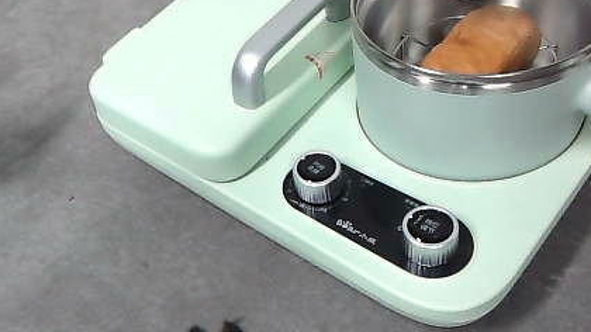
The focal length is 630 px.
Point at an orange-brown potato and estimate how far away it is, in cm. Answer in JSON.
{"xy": [496, 41], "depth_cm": 38.4}
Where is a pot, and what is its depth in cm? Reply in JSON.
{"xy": [460, 127], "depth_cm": 38.7}
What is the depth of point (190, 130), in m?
0.465
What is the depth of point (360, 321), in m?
0.438
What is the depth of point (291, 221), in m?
0.435
